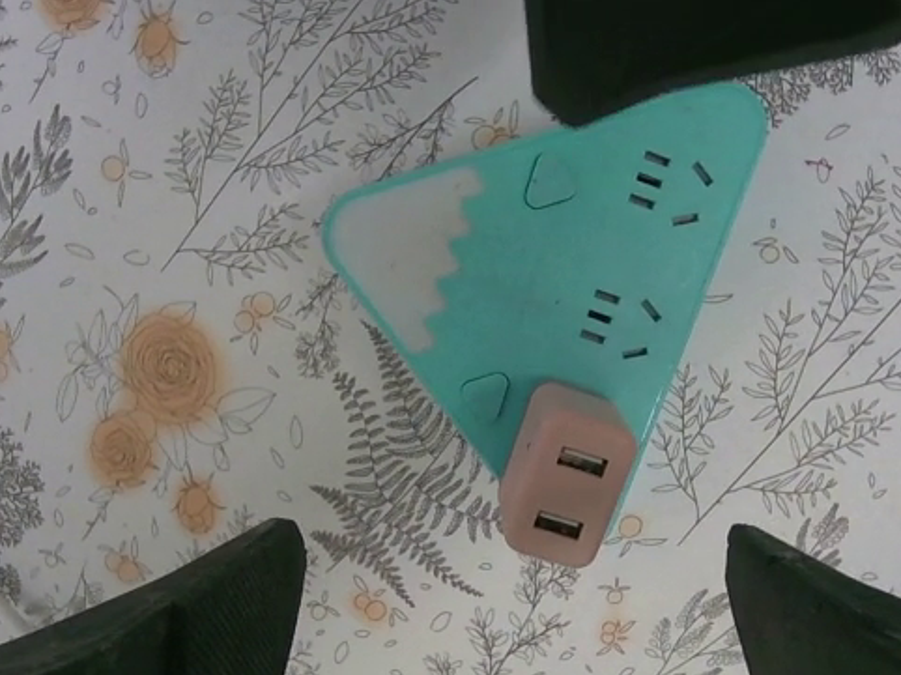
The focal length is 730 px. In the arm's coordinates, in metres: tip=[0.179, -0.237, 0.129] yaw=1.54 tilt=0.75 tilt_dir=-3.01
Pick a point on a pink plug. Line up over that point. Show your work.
Pink plug: at (556, 477)
Spot straight below the gripper: (537, 497)
Offset right in the picture ≈ 0.005 m
Offset up in the picture ≈ 0.005 m
Picture right, in the arm's axes = (cos(yaw), sin(yaw)) = (cos(1.54), sin(1.54)) = (0.031, 1.000)
Picture up, in the arm's axes = (-sin(yaw), cos(yaw)) = (-1.000, 0.031)
Move = offset right × picture right + offset up × picture up = 0.005 × (0.031, 1.000) + 0.005 × (-1.000, 0.031) = (-0.005, 0.005) m
Target = tip + move = (0.179, -0.237) + (-0.005, 0.005) = (0.174, -0.232) m
Distance to move = √((-0.005)² + 0.005²) = 0.007 m
Already lined up (within 0.02 m)? 0.007 < 0.02, so yes
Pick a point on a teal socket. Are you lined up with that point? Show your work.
Teal socket: at (550, 257)
Spot straight below the gripper: (537, 497)
Offset right in the picture ≈ -0.001 m
Offset up in the picture ≈ 0.065 m
Picture right, in the arm's axes = (cos(yaw), sin(yaw)) = (cos(1.54), sin(1.54)) = (0.031, 1.000)
Picture up, in the arm's axes = (-sin(yaw), cos(yaw)) = (-1.000, 0.031)
Move = offset right × picture right + offset up × picture up = -0.001 × (0.031, 1.000) + 0.065 × (-1.000, 0.031) = (-0.065, 0.001) m
Target = tip + move = (0.179, -0.237) + (-0.065, 0.001) = (0.114, -0.236) m
Distance to move = √((-0.065)² + 0.001²) = 0.065 m
Lined up (within 0.02 m)? 0.065 ≥ 0.02, so no
